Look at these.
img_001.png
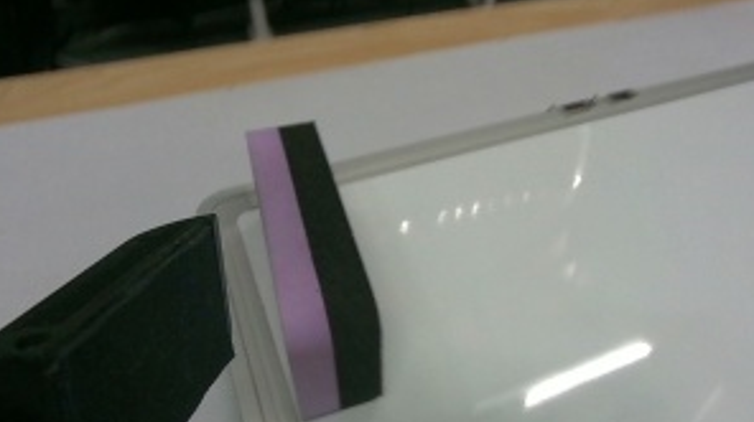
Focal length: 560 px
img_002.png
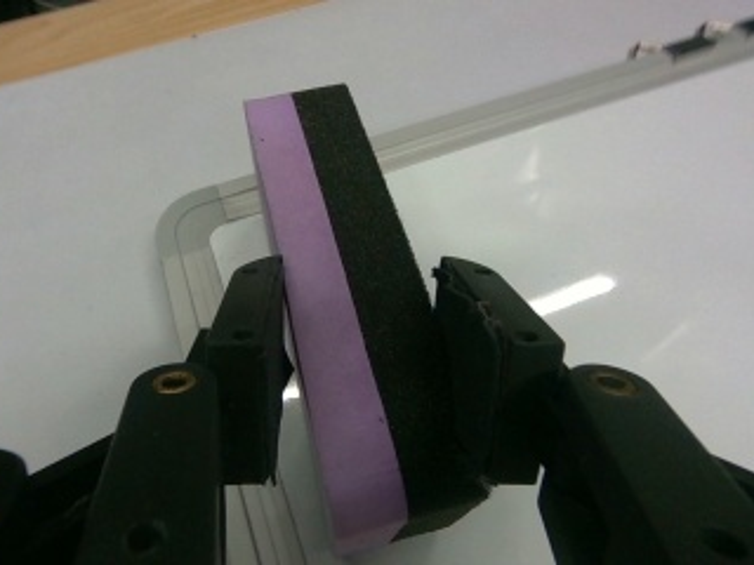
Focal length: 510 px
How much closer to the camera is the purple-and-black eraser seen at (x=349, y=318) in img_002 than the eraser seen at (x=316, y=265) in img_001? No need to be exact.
8 cm
